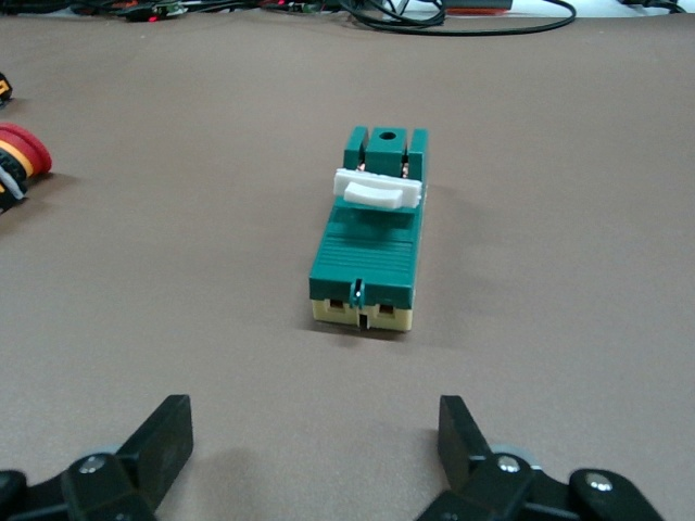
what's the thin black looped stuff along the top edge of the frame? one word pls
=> Cables
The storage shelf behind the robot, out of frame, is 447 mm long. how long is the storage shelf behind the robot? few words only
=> 447 mm long
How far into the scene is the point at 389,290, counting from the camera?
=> 169 mm
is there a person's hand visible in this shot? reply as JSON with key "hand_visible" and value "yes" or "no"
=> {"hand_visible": "no"}
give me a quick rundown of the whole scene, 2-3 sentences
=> A teal and cream electrical device with a white handle-like piece sits alone near the middle of a plain grey-brown surface. Two black gripper fingers come in from the bottom corners, open and not holding anything. A round red, yellow and black object is cut off at the left edge, and there's some dark clutter along the top.
